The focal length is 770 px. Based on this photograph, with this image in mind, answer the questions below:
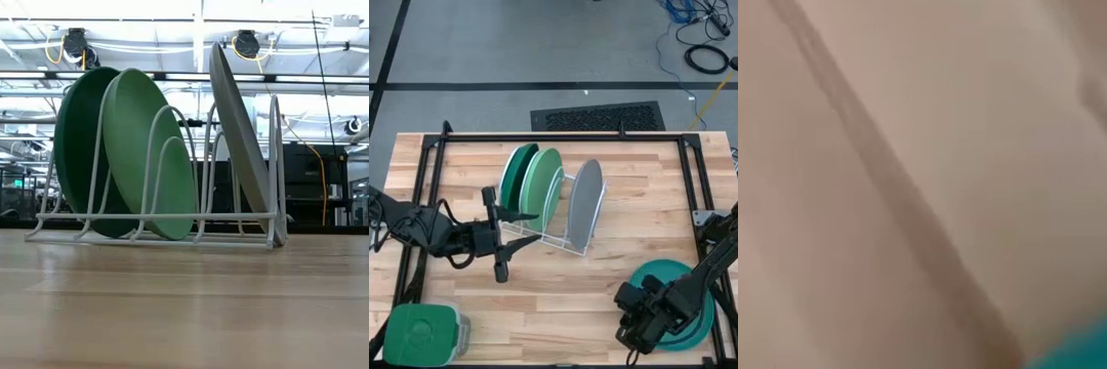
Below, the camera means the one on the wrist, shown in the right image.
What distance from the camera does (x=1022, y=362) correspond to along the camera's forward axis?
0.192 metres

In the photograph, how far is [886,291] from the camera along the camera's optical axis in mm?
195

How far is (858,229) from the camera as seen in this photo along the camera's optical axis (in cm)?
19.7

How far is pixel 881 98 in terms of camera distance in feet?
0.648

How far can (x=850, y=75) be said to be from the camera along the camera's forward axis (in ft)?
0.651

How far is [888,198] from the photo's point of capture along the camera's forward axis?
7.72 inches

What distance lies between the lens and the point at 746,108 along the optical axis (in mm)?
200

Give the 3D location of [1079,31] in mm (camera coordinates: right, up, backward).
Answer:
(37, 36, -194)

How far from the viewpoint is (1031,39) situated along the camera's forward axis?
0.639ft

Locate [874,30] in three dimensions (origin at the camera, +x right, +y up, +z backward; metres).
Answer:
(-0.013, 0.039, -0.198)

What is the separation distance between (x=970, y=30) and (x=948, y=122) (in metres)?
0.023

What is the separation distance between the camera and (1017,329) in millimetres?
192

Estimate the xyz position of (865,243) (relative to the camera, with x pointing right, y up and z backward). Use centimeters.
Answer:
(-1.5, -1.6, -19.6)

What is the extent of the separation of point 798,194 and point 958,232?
0.042 meters

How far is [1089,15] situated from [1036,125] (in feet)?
0.093
